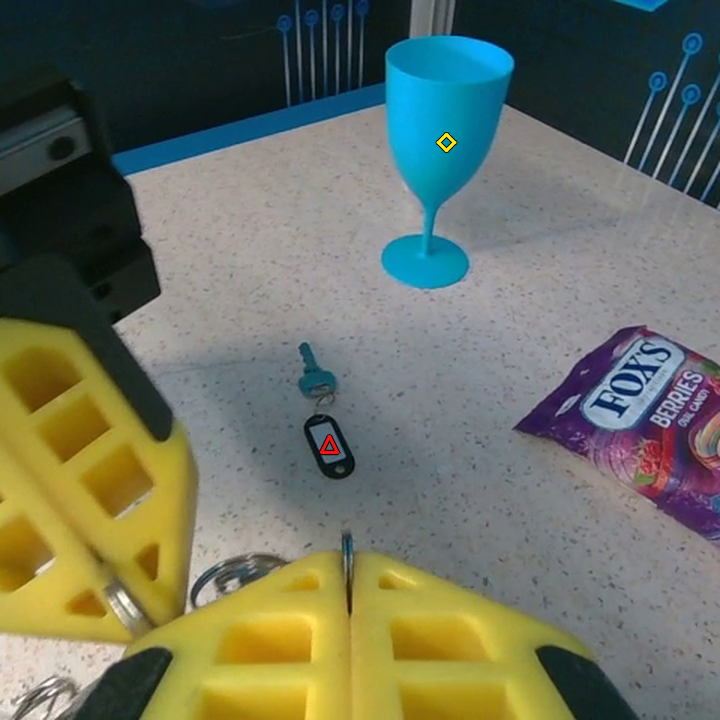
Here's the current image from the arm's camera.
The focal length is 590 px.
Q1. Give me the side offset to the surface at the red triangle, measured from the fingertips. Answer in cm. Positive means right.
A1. -1.1

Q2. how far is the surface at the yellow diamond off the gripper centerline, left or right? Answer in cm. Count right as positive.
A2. 6.5

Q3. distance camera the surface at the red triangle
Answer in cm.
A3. 37.0

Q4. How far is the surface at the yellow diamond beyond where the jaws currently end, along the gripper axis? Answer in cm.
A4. 34.2

